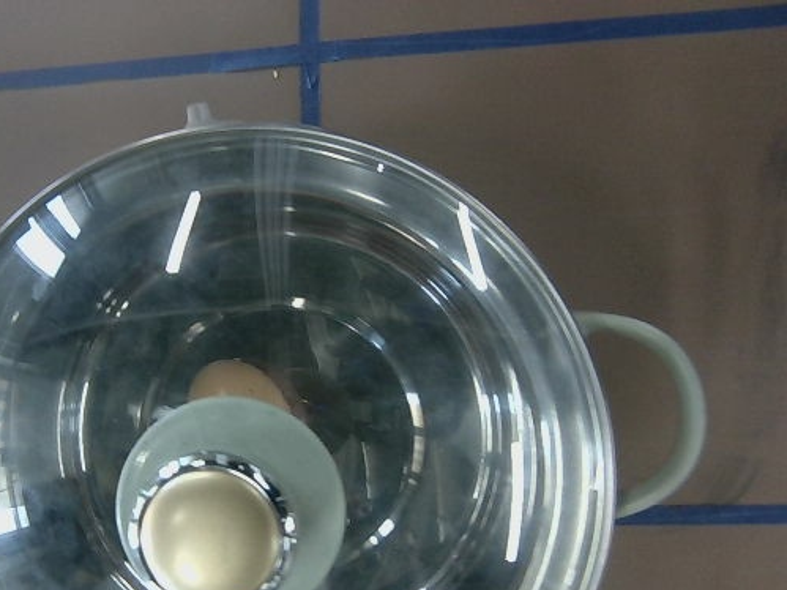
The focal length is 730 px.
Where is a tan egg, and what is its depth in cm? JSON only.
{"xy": [223, 377], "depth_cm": 30.7}
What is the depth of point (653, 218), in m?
0.351
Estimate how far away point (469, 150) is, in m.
0.359
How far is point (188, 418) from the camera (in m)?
0.210
